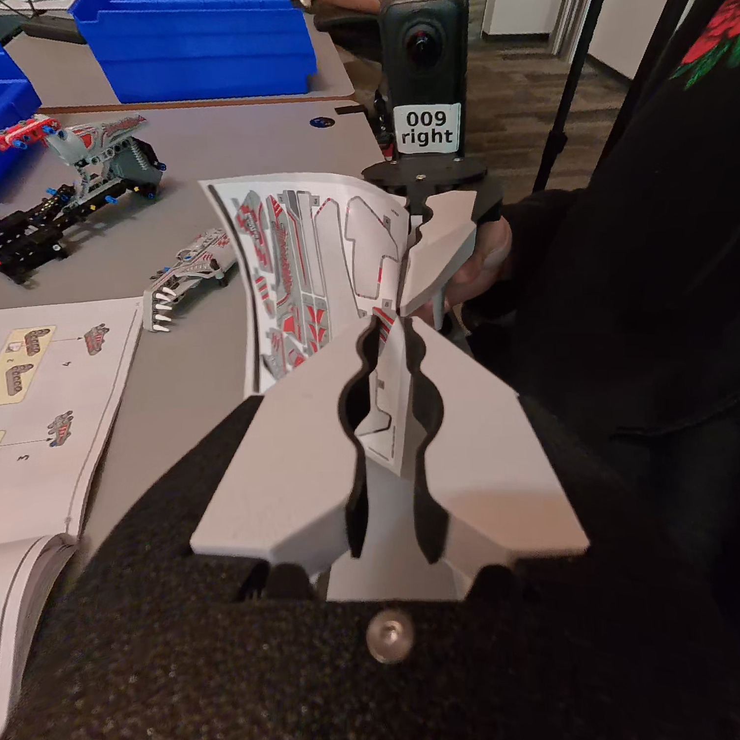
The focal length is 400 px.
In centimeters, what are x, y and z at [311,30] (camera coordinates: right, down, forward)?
(-12.0, -72.4, 84.0)

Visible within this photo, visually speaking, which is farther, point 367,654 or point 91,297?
point 91,297

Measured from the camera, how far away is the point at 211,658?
5.0 centimetres

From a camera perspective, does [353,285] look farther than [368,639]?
Yes

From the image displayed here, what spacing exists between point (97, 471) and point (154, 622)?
0.236 meters

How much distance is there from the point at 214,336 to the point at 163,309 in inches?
1.70

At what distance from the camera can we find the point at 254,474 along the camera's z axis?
78mm

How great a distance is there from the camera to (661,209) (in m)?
0.185

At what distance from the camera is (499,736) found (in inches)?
1.66

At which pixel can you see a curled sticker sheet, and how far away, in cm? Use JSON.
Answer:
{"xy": [320, 269], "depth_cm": 15.0}

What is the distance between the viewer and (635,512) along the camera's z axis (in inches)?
2.65

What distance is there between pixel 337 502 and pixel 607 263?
0.703 ft

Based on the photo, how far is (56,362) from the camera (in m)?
0.300

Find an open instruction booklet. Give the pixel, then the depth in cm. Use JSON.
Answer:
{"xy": [22, 428], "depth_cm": 26.7}

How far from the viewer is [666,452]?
0.528 ft

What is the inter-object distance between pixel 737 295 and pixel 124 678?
204 mm

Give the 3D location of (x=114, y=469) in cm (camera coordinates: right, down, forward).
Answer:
(-15.3, 5.9, 25.1)

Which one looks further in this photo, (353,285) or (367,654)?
(353,285)

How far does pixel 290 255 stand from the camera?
15.2 cm

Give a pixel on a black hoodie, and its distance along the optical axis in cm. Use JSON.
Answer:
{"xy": [689, 248], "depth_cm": 16.6}

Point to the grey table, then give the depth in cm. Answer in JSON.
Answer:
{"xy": [227, 136], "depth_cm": 52.5}
